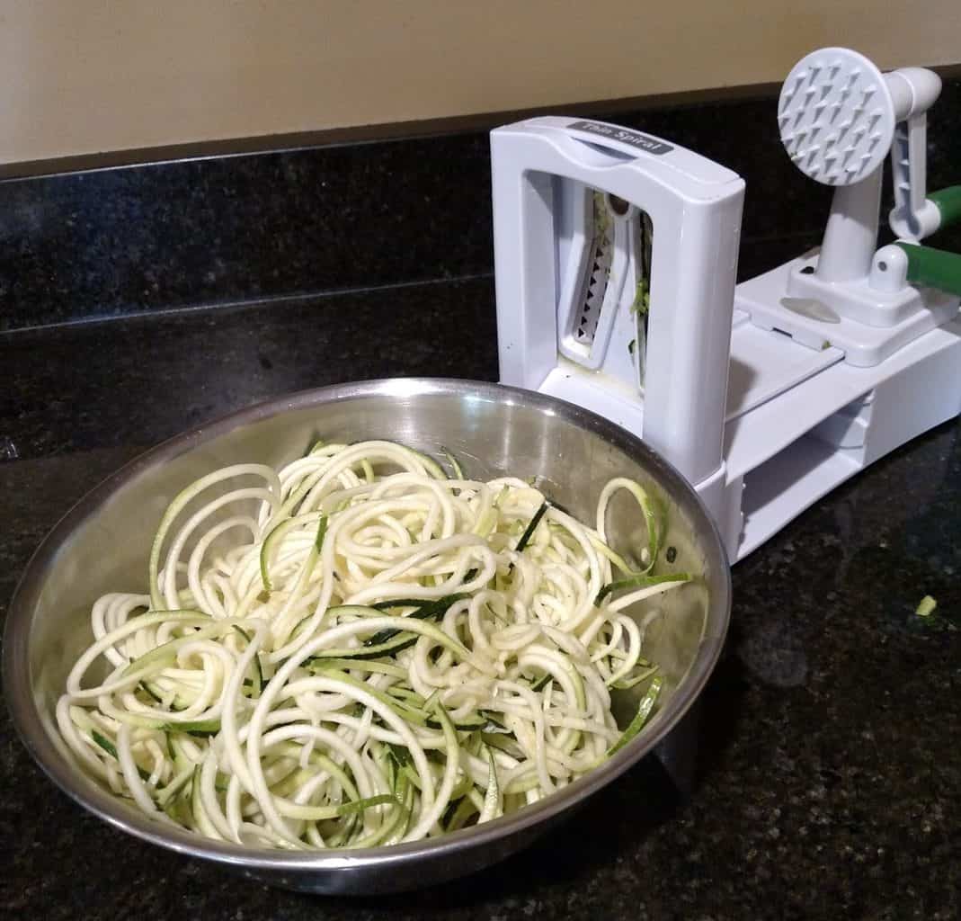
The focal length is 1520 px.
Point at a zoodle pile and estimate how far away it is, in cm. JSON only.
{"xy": [364, 652], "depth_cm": 57.8}
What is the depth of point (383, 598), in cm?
59.6
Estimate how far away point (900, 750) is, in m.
0.604
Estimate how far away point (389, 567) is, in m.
0.612
